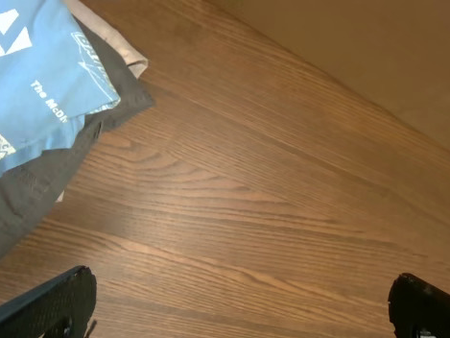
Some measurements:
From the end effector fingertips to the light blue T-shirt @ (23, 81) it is 31 cm.
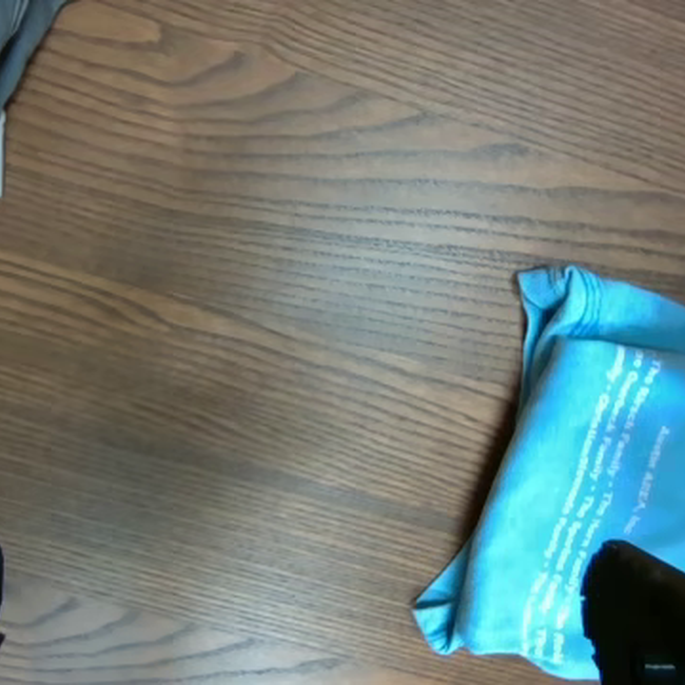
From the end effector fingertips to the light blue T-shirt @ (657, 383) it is 26 cm.
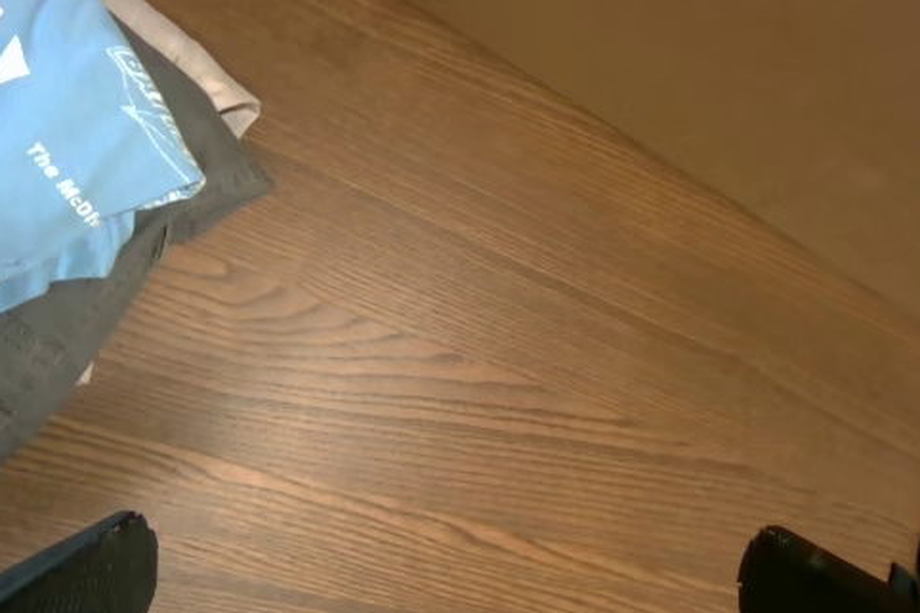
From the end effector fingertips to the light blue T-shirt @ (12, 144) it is 31 cm.
